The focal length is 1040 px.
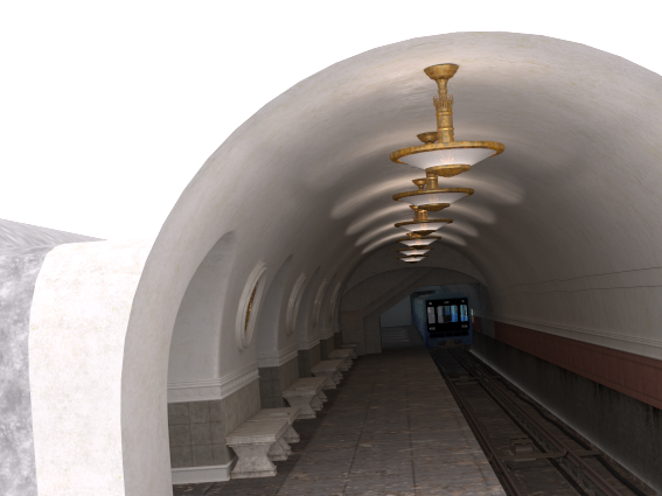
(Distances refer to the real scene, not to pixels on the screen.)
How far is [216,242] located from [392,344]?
1340 inches

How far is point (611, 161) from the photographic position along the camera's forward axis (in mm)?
11184

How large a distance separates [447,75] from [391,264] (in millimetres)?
27821

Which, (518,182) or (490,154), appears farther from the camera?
(518,182)

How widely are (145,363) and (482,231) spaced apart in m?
17.6

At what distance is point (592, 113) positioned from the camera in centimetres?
987

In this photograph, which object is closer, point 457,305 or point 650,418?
point 650,418

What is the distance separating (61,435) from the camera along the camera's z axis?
31.8 feet

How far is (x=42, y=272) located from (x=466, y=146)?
14.5ft

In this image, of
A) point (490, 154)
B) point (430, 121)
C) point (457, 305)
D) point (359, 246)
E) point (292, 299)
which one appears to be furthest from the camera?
point (457, 305)

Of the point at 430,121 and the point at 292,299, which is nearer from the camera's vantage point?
the point at 430,121

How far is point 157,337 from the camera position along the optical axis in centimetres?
908

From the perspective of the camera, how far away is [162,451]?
930 centimetres

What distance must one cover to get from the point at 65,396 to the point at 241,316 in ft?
13.0

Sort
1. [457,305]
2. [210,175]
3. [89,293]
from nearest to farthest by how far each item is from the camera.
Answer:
1. [210,175]
2. [89,293]
3. [457,305]

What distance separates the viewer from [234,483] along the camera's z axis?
12.0 m

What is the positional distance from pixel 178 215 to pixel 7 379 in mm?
2747

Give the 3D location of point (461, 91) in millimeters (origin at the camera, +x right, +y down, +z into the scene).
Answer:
(1284, -1530, 10237)

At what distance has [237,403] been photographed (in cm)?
1350

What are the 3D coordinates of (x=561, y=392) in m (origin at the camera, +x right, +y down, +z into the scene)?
(5.17, 3.24, 22.92)

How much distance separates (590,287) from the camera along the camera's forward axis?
17.5m

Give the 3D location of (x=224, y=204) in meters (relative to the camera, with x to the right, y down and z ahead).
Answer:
(-0.99, -0.40, 9.74)

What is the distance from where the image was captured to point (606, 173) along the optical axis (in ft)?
38.6
